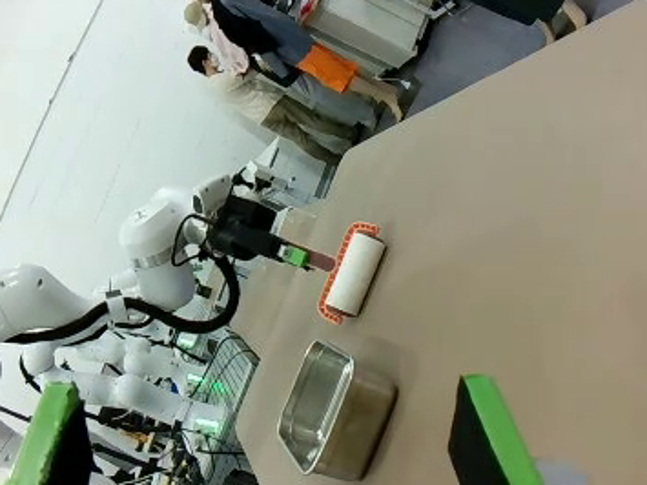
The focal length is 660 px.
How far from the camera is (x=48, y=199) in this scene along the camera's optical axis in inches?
169.82

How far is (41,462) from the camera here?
0.111 m

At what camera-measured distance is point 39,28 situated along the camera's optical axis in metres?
4.149

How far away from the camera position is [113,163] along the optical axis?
445.5 cm

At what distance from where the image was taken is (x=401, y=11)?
14.155 ft

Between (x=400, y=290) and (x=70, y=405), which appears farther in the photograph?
(x=400, y=290)

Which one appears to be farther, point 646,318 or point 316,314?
point 316,314

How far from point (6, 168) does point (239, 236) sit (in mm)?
3825

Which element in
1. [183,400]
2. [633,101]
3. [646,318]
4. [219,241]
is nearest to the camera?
[646,318]

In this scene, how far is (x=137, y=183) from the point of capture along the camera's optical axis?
4537mm

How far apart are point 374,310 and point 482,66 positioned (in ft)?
9.315

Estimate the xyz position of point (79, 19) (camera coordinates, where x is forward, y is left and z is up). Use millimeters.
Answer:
(4245, 1702, 1564)

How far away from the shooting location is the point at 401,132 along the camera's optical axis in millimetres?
999

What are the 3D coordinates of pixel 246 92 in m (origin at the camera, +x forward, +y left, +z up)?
(4.311, 0.504, 1.000)

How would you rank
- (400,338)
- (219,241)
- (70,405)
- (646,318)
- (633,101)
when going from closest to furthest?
(70,405)
(646,318)
(633,101)
(400,338)
(219,241)

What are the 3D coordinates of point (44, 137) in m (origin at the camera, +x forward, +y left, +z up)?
(4.251, 1.918, 0.717)

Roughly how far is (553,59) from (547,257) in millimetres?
224

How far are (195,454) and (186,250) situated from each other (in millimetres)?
1396

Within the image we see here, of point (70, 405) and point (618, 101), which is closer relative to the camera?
point (70, 405)

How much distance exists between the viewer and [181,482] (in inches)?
91.23

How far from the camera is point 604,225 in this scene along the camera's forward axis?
43.6 cm

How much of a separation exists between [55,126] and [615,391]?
14.725ft

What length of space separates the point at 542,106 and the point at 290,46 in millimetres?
3867
